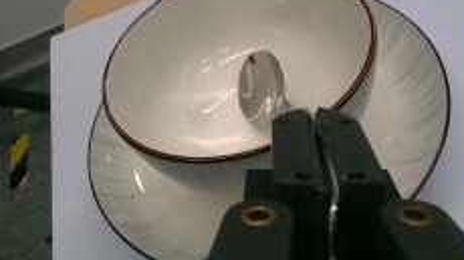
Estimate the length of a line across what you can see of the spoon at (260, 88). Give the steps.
Actual size ≈ 2.3 cm
Opposite edges: (239, 95), (283, 82)
Size in the image = sqrt((283 - 239)^2 + (95 - 82)^2) = 46 px
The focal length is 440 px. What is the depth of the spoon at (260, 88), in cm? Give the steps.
Distance = focal length * actual size / size in the image = 440 * 2.3 / 46 = 22.0 cm
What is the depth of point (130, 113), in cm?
18.5
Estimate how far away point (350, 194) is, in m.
0.08
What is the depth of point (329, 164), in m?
0.09
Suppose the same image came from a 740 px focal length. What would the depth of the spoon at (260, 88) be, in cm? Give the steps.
Distance = focal length * actual size / size in the image = 740 * 2.3 / 46 = 37.0 cm
